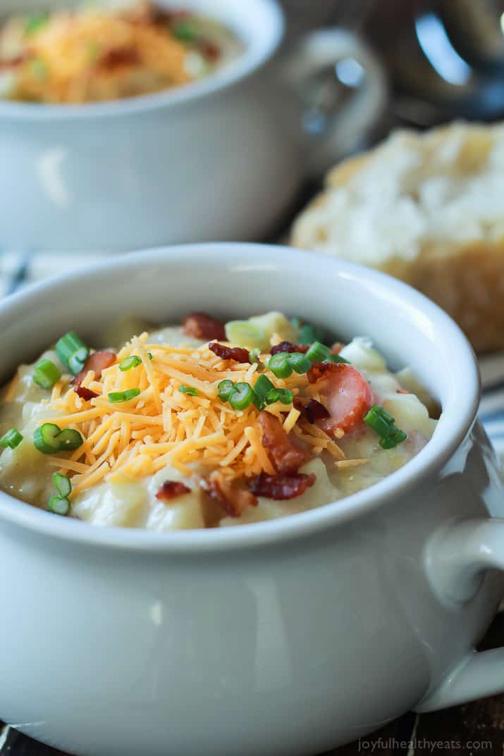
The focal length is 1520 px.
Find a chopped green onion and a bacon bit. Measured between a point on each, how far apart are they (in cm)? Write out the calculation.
Chopped green onion: pixel (56, 438), depth ≈ 33.1 cm
Bacon bit: pixel (342, 394), depth ≈ 34.0 cm
Offset across the image ≈ 6.3 cm
Depth offset = 34.0 - 33.1 = 0.9 cm
Total distance = √(offset across the image² + depth offset²) = √(6.3² + 0.9²) = 6.4 cm
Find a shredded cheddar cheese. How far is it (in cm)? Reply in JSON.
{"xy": [172, 418], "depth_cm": 32.8}
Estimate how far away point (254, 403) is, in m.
0.329
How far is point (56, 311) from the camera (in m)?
0.379
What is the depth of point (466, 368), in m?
0.337
